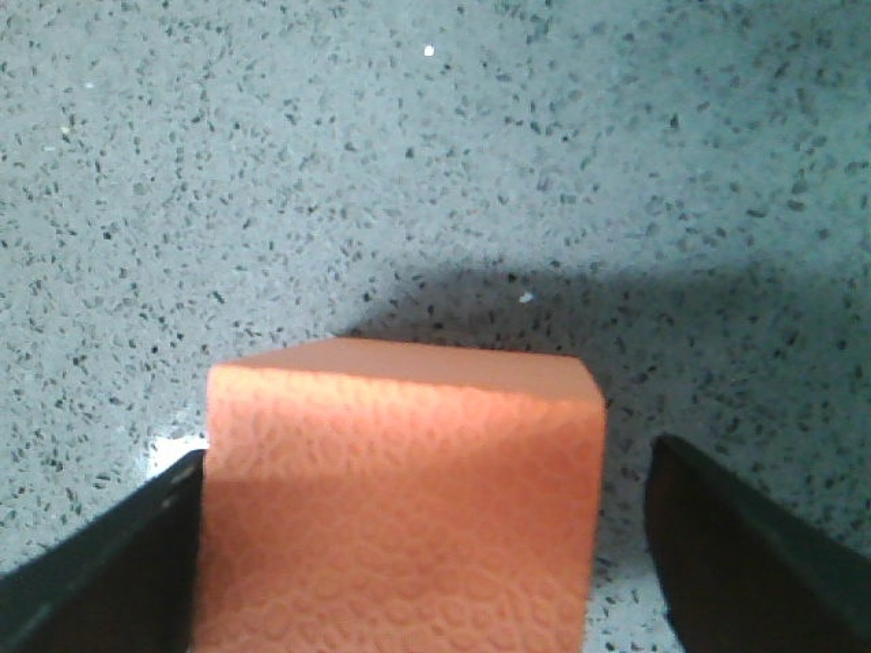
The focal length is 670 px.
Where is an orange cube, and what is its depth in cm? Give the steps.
Position in the image: (400, 499)
Opposite edges: (204, 491), (596, 513)
Span in the image = √((596 - 204)² + (513 - 491)²) = 393 px
Physical span ≈ 5.9 cm
Distance = focal length × physical span / span in the image = 670 × 5.9 / 393 = 10.1 cm
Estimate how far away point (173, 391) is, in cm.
17.2
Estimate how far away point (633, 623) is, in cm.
15.4
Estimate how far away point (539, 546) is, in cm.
9.7
